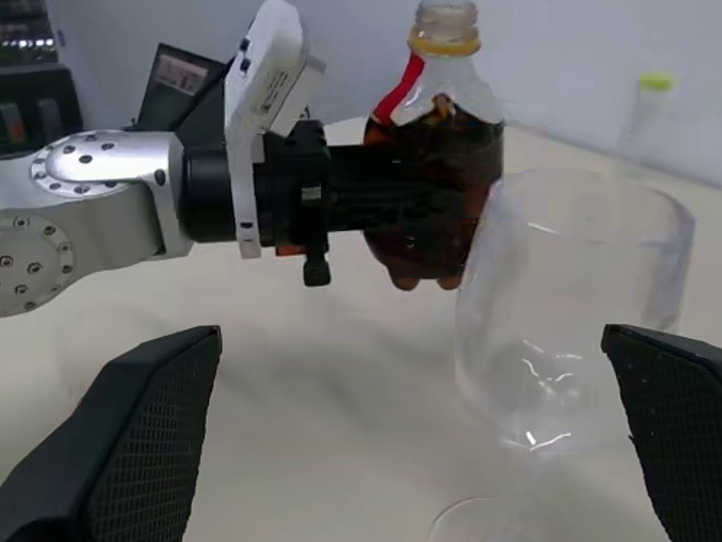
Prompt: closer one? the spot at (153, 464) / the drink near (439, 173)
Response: spot at (153, 464)

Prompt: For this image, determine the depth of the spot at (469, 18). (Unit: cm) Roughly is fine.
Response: 25

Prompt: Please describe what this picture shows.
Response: A robotic arm with a black gripper holds a bottle of dark liquid above a pale surface, next to a transparent stemmed glass in the foreground between two black gripper fingers.

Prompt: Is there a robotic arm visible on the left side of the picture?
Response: Yes, there is.

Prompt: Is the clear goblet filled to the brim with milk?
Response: No, the goblet does not contain any milk.

